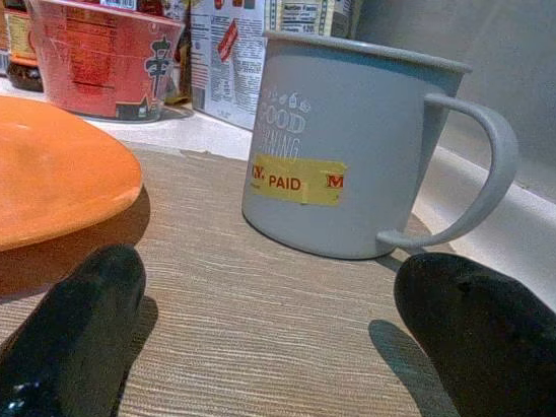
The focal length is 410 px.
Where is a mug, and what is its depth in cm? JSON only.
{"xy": [352, 112], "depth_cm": 13.7}
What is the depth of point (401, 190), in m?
0.157
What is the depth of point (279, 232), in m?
0.162
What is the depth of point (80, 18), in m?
0.280
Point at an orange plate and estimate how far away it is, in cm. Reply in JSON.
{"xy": [50, 161], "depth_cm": 19.3}
